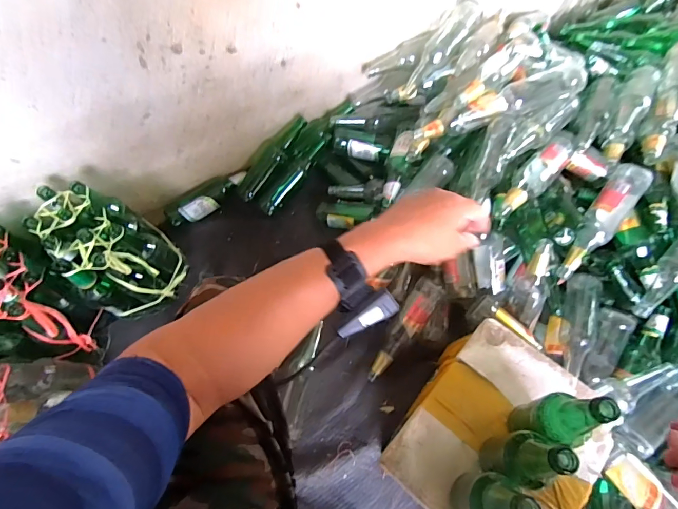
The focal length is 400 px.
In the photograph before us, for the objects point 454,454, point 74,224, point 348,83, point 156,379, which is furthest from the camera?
point 348,83

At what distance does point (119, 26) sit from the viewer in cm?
67.8

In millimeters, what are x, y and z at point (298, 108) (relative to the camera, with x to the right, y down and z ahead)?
(-101, -369, 1011)

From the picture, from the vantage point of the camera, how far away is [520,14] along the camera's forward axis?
41.17 inches

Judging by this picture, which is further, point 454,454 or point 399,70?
point 399,70

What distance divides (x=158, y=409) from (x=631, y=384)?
884 mm

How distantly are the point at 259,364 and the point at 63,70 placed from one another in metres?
0.652

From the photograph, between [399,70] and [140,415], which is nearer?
[140,415]

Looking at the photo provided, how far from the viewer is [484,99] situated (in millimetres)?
903

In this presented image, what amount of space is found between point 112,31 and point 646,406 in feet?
3.950

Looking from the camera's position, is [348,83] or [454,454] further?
[348,83]

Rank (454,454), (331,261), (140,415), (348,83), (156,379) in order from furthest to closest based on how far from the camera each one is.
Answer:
(348,83)
(454,454)
(331,261)
(156,379)
(140,415)

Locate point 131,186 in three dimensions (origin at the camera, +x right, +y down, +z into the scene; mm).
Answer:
(-501, -164, 969)

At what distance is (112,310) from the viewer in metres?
0.904

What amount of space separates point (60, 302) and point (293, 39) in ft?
2.366

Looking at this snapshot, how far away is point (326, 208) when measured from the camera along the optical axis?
1021 mm

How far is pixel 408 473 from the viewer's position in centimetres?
63.1

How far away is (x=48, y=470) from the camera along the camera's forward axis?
218 mm

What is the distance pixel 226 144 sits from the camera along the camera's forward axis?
99.8 cm

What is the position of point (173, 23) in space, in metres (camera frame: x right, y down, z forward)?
(-0.294, -0.409, 0.710)

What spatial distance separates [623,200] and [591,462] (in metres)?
0.502

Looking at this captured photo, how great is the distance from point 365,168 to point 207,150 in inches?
16.09

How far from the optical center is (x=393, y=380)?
89.6 centimetres
